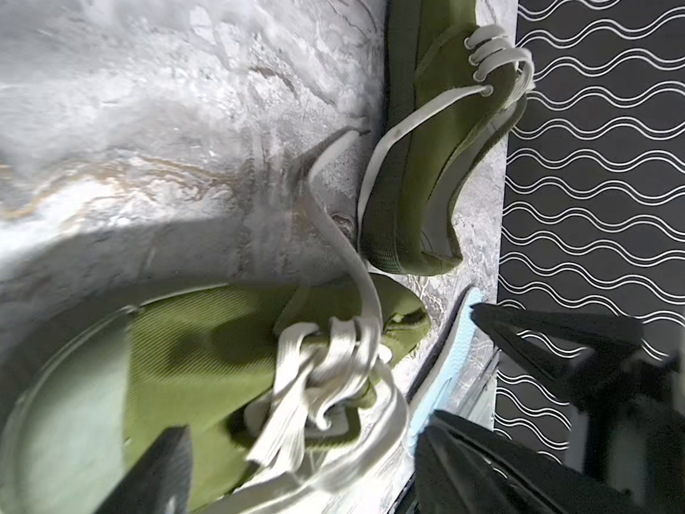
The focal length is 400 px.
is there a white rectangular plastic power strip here nope
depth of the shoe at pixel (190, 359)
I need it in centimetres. Looks like 15.8 centimeters.
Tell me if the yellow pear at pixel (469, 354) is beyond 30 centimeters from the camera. I don't see the yellow pear anywhere in the frame.
